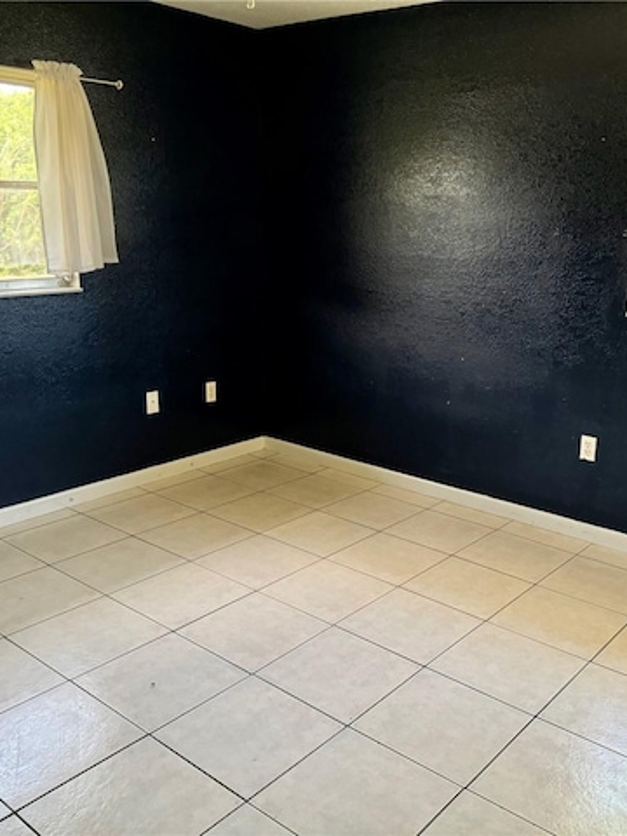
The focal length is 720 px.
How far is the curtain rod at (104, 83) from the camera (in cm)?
332.9
